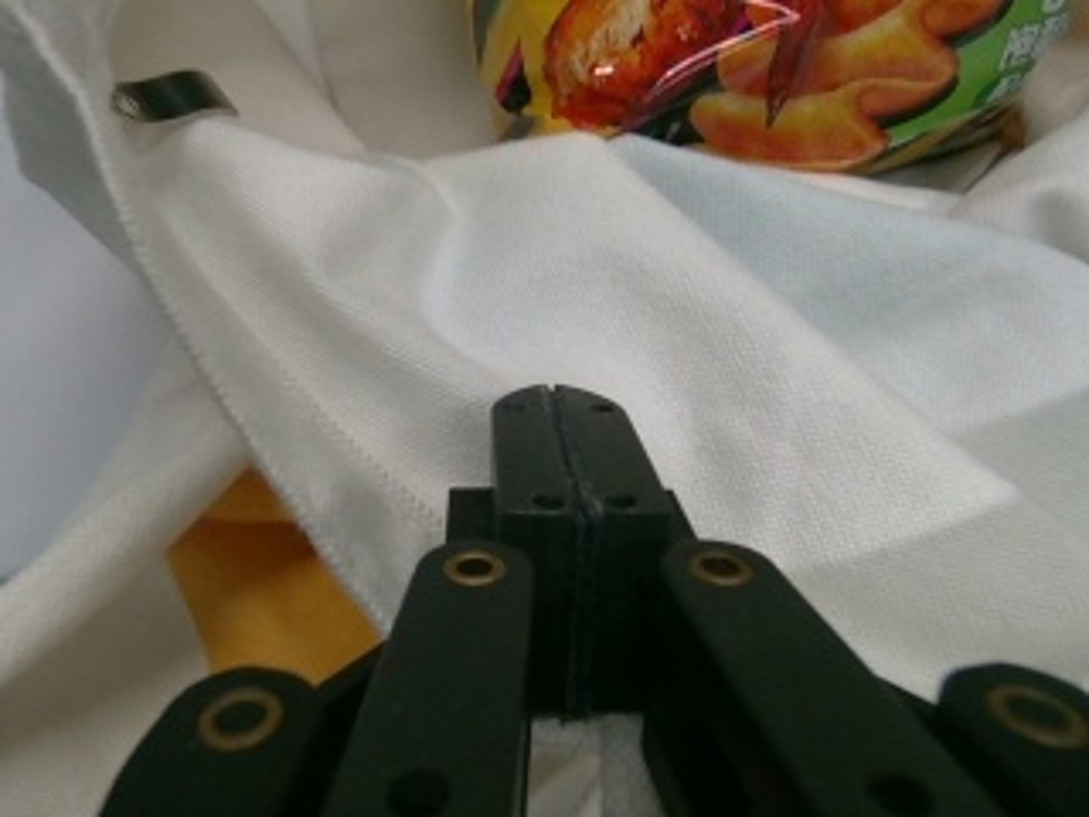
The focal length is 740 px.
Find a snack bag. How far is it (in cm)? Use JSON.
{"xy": [855, 86], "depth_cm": 14.8}
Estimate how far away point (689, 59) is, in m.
0.140
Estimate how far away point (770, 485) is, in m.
0.094
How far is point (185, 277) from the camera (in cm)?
11.1
